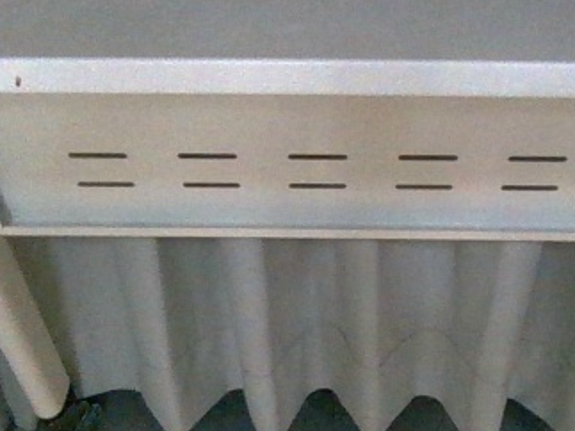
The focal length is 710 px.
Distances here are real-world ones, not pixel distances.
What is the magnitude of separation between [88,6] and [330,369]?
1.505ft

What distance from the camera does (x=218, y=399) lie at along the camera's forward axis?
2.735ft

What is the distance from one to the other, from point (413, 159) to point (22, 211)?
1.075ft

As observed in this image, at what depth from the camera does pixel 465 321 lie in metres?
0.693

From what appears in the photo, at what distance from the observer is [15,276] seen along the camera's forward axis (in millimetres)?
619

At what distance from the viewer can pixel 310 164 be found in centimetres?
57.7

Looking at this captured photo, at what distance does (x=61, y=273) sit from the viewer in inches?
27.62

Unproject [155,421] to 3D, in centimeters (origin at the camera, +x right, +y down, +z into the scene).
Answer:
(-15.2, 23.8, 81.6)

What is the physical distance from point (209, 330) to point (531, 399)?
14.54 inches

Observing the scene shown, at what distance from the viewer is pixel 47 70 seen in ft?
1.366

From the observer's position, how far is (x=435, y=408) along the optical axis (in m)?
0.826

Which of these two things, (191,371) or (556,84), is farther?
(191,371)

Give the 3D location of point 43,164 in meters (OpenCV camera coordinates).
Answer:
(-0.192, -0.039, 0.571)

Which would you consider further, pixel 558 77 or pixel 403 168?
pixel 403 168

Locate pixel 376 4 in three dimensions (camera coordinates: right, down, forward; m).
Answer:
(0.058, -0.136, 0.465)

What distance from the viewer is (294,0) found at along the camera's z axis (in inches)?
18.60

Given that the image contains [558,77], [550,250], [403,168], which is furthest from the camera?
[550,250]

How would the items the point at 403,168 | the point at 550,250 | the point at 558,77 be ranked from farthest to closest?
the point at 550,250
the point at 403,168
the point at 558,77

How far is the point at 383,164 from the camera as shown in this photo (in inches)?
22.51

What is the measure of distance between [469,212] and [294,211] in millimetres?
150

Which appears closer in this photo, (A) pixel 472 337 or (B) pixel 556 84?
(B) pixel 556 84

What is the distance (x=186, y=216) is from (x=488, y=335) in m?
0.310

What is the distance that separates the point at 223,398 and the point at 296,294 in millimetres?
203
